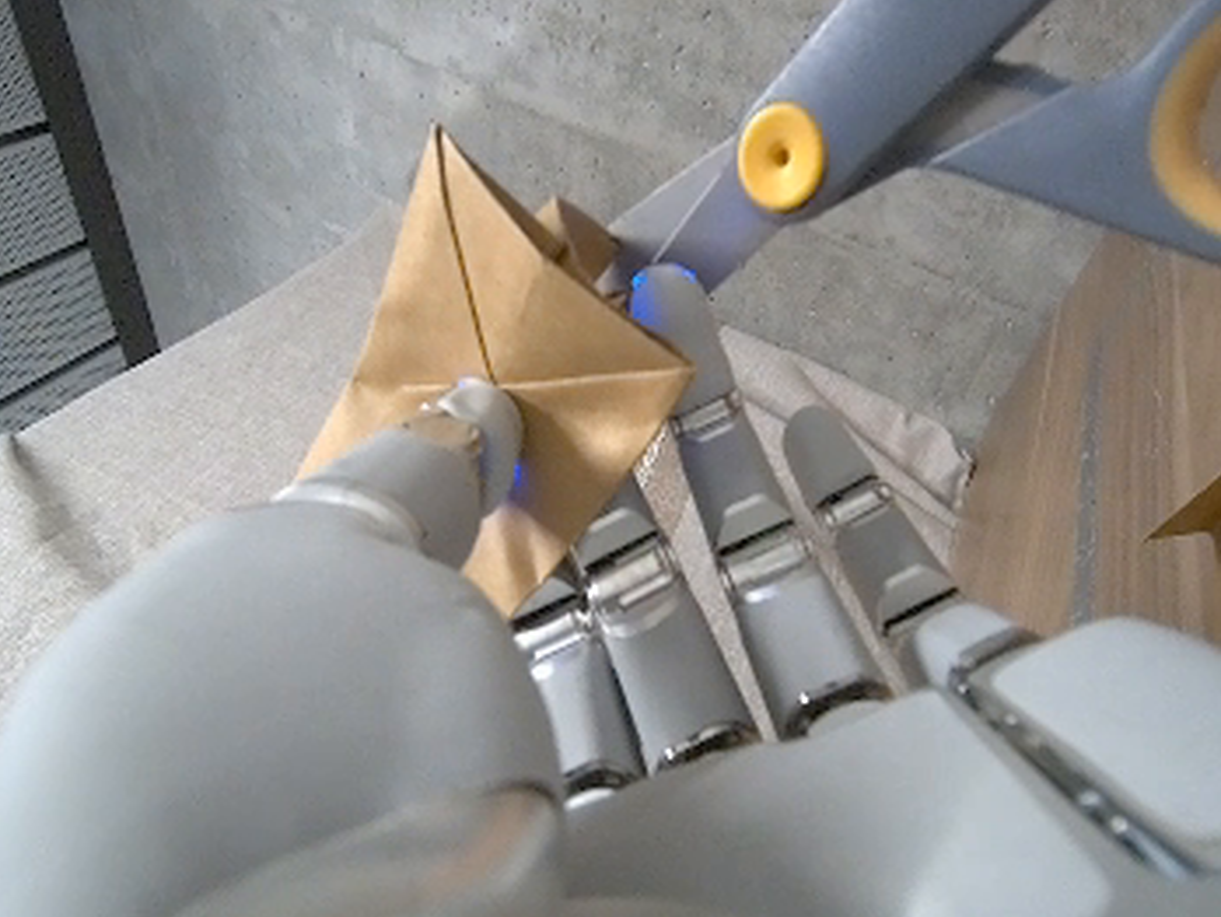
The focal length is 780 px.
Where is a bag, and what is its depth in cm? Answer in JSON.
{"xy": [491, 362], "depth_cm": 12.3}
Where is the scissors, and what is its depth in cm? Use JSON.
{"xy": [1152, 96], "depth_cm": 11.1}
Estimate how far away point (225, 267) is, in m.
1.435
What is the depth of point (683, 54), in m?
0.889
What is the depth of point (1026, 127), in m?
0.116
